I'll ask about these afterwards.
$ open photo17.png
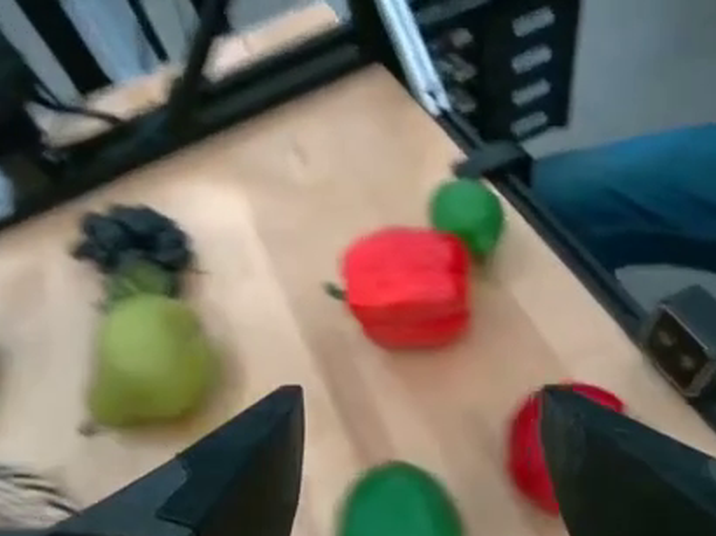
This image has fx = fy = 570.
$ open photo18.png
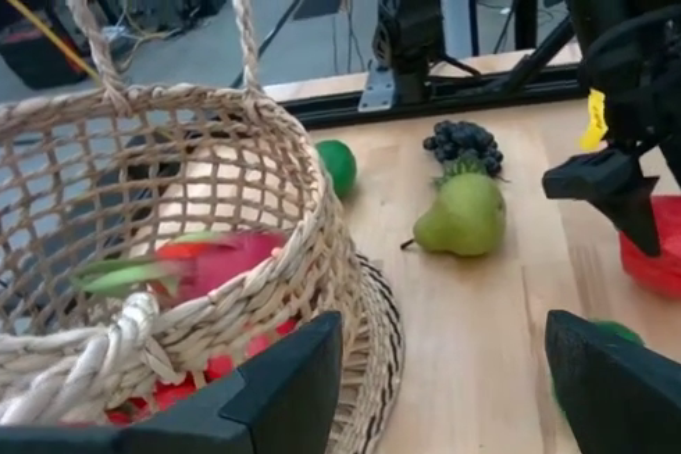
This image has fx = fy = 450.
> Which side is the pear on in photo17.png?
left
